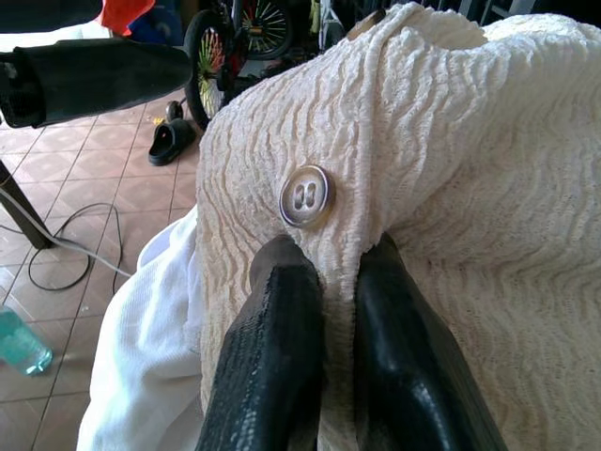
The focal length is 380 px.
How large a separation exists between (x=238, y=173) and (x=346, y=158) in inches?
1.55

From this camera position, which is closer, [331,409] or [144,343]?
[331,409]

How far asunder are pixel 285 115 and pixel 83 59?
9.2cm

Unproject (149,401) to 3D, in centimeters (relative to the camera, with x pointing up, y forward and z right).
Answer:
(-8.1, 16.9, -6.6)

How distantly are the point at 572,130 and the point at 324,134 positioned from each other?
0.073 meters

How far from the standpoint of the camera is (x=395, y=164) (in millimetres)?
81

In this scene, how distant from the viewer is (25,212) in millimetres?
1024

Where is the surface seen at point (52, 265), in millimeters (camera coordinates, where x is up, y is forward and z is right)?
(-128, 1048, -672)

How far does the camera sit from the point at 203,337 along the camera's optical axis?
0.385 feet

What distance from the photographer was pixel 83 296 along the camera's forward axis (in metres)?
0.980

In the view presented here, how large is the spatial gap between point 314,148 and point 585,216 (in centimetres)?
7.3

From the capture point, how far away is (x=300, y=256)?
7.6 cm

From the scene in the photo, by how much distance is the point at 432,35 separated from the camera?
0.354ft

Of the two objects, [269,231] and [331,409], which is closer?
[331,409]

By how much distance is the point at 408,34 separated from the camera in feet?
0.299

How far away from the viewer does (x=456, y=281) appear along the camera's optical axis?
0.098 meters

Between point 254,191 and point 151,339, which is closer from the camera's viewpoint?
point 254,191

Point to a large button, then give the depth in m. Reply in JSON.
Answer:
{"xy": [306, 196], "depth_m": 0.079}
